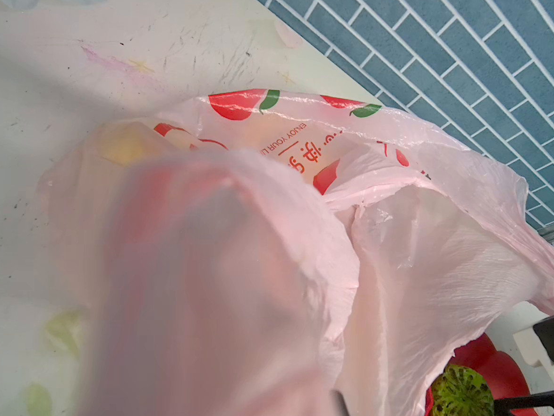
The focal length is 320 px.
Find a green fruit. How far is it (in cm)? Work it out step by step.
Pixel: (463, 399)
Edges: (433, 400), (492, 397)
Span in the image = √((492 - 433)² + (400 - 397)²) = 59 px
Physical span ≈ 6.3 cm
Depth = focal length · physical span / span in the image = 320 · 6.3 / 59 = 34.2 cm
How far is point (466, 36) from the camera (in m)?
0.538
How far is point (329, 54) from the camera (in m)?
0.583
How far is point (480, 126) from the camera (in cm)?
67.5
